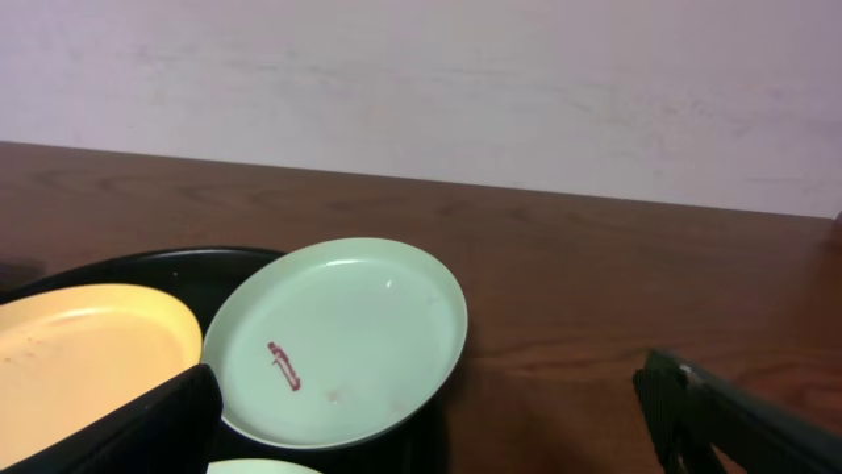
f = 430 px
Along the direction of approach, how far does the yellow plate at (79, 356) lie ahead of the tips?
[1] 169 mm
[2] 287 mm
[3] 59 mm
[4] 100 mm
1
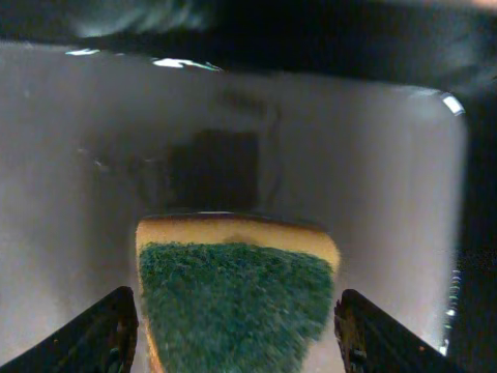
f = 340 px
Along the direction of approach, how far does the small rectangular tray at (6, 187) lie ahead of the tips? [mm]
21 mm
